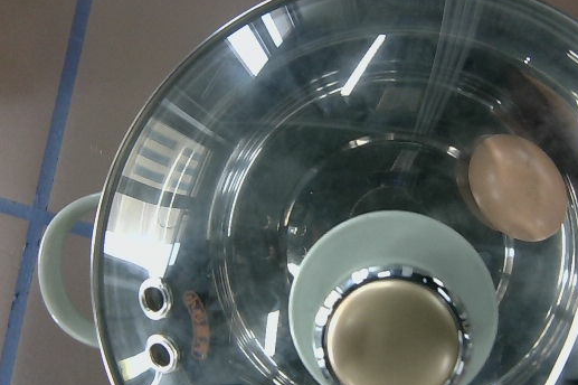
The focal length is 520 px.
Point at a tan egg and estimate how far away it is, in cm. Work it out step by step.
Location: (518, 188)
Edge pixels: (491, 135), (543, 238)
Size in the image = √((543 - 491)² + (238 - 135)²) = 115 px
Actual size ≈ 5.6 cm
Distance = focal length · actual size / size in the image = 520 · 5.6 / 115 = 25.3 cm
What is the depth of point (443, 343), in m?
0.136
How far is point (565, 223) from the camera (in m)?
0.248
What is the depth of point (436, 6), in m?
0.197
